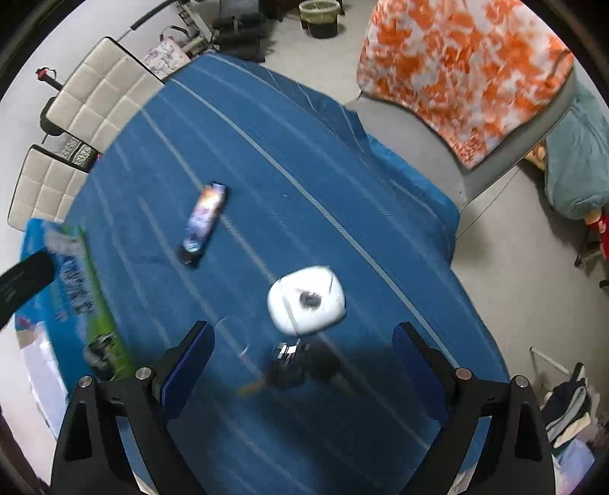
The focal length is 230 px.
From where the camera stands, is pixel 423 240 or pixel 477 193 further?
pixel 477 193

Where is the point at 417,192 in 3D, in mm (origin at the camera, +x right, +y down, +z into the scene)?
(234, -134, 421)

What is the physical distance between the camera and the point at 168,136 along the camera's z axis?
231 mm

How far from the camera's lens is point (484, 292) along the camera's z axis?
783mm

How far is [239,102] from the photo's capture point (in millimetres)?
216

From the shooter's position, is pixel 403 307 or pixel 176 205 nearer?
pixel 403 307

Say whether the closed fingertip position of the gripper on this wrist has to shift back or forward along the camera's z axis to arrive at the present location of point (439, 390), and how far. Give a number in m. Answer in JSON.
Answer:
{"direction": "back", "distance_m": 0.066}

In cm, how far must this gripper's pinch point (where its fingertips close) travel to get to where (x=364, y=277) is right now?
7.1

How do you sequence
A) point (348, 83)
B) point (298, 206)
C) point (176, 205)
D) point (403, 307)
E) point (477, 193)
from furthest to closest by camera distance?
1. point (348, 83)
2. point (477, 193)
3. point (176, 205)
4. point (298, 206)
5. point (403, 307)

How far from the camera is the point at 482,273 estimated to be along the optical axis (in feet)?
2.598

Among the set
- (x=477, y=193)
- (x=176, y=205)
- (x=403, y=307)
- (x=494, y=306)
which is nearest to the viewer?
(x=403, y=307)

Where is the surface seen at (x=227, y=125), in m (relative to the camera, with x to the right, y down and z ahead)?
(-0.080, -0.143, 0.215)

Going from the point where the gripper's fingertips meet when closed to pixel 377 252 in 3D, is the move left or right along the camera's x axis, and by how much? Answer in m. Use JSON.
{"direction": "right", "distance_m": 0.058}

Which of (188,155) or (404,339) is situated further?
(188,155)

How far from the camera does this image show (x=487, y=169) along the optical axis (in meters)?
0.347

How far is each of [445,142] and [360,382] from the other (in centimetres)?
55.7

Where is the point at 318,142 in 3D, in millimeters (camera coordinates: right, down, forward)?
(15, -105, 195)

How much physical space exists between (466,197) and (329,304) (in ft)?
1.587

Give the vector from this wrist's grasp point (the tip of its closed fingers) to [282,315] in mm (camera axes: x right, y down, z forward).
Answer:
(-16, 6, 40)

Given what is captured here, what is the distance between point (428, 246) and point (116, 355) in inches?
13.59

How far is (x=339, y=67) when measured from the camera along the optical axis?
988 millimetres

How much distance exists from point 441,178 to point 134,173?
0.586 m

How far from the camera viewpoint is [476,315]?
0.161 meters

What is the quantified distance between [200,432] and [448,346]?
0.882 ft

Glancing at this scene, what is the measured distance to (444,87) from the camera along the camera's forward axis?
32.1cm

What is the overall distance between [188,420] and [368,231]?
0.274 m

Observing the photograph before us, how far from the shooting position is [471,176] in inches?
15.96
